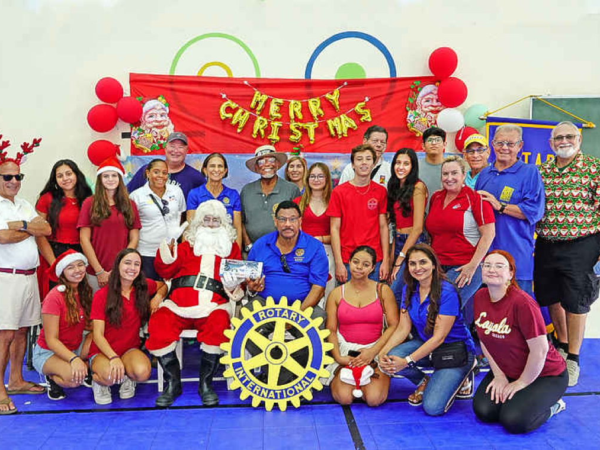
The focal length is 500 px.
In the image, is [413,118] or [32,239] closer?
[32,239]

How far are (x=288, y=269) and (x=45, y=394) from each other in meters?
2.02

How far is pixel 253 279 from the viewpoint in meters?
3.65

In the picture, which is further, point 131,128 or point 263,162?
point 131,128

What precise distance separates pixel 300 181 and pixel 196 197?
953 millimetres

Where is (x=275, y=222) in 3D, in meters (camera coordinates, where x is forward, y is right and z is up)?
(3.82, -0.19, 0.02)

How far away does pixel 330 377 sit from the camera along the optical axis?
3.56 meters

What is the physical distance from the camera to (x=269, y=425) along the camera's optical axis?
316 cm

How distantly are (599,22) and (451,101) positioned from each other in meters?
1.95

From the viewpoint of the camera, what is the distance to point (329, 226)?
4.07 metres

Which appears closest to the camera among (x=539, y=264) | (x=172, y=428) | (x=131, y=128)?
(x=172, y=428)

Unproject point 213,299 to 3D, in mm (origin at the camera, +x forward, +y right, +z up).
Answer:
(3658, -633, -544)

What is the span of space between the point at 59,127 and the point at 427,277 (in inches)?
158

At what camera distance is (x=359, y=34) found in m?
5.24

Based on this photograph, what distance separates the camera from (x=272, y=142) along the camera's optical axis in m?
5.24

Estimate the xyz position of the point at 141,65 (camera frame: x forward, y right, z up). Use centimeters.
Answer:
(511, -162, 163)

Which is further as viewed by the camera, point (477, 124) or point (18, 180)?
point (477, 124)

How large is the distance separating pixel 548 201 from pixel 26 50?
16.7ft

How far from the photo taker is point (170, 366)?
11.6ft

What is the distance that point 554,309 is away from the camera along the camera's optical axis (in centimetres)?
408

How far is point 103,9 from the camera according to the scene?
5067 millimetres

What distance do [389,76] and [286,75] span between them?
1.08m

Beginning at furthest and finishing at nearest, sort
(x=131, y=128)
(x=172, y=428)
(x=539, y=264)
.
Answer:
(x=131, y=128)
(x=539, y=264)
(x=172, y=428)
